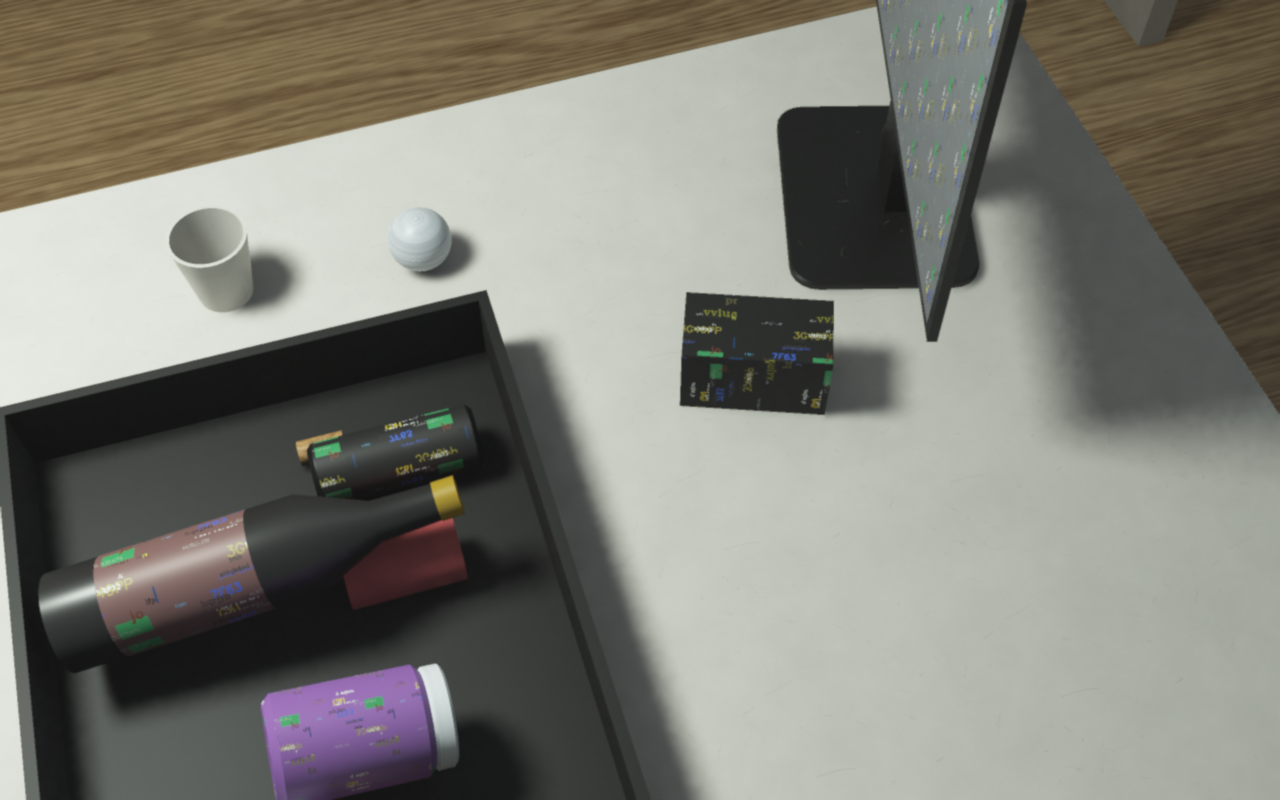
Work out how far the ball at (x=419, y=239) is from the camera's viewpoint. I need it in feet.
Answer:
4.4
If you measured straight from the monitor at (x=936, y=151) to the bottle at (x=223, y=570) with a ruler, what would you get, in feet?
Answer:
1.9
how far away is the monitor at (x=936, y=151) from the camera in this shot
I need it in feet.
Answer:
3.7
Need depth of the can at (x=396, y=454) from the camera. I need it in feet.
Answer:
4.0
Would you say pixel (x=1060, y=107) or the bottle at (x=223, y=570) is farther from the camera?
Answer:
pixel (x=1060, y=107)
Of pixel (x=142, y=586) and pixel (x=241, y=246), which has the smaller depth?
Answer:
pixel (x=142, y=586)
